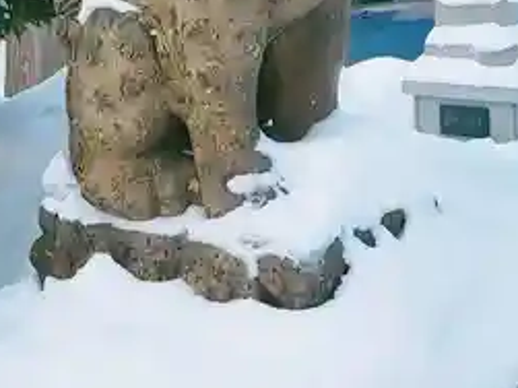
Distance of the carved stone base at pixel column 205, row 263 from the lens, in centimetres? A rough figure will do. 245 cm.
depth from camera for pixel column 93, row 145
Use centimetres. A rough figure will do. 264 cm.
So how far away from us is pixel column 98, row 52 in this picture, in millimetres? 2588 mm.
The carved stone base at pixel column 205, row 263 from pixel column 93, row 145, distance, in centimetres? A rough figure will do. 35 cm.
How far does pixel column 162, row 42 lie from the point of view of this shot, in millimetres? 2544 mm.
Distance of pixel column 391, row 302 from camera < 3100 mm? Yes.
